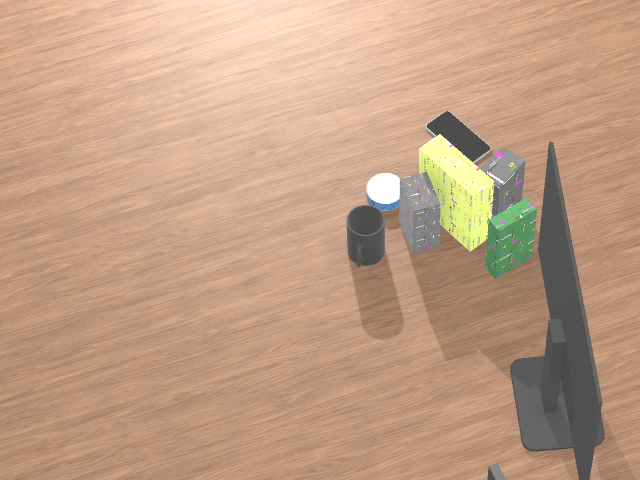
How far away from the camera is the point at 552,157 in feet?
12.975

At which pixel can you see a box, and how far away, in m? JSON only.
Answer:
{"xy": [510, 238], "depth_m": 4.305}

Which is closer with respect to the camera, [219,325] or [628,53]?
[219,325]

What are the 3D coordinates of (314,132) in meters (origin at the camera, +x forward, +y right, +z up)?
(4.643, -0.013, 0.245)

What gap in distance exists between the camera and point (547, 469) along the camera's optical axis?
4.128 m

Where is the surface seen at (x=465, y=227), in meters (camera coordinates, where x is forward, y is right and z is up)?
(4.390, 0.313, 0.027)

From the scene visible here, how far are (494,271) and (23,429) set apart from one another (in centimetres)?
105.2

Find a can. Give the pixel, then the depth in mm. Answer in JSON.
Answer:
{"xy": [383, 191], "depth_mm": 4498}

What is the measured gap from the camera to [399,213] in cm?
446.4

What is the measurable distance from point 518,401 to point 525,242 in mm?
361

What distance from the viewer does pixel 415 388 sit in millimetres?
4246

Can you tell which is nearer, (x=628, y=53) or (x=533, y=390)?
(x=533, y=390)

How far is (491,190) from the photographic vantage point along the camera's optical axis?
4.315 metres

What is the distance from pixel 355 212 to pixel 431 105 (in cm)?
42.2

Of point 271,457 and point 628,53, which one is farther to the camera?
point 628,53

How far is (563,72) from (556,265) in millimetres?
836

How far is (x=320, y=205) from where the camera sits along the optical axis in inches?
178.12

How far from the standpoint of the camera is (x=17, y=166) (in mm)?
4611

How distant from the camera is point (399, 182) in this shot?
4.374 metres
